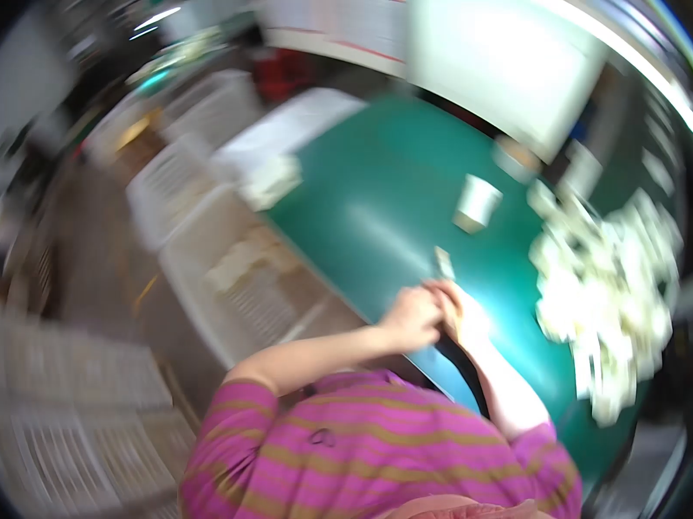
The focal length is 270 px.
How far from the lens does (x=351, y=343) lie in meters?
0.368

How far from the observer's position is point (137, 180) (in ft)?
2.852

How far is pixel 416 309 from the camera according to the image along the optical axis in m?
0.410

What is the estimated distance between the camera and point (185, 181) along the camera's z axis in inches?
40.91

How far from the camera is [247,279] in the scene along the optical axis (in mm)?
916

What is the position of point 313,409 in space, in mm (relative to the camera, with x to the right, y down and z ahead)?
(-36, 168, 263)

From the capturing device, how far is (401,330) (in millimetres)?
392

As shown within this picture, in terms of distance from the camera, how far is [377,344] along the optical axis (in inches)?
14.62

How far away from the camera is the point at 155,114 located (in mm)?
1061

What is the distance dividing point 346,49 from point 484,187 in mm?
681

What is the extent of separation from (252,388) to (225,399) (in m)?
0.040

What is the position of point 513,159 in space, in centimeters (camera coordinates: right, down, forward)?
(41.3, -24.8, 53.0)

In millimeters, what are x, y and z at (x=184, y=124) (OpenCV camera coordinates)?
(-922, -789, 1174)

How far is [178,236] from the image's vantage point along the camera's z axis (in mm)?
729

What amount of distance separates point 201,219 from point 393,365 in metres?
0.718
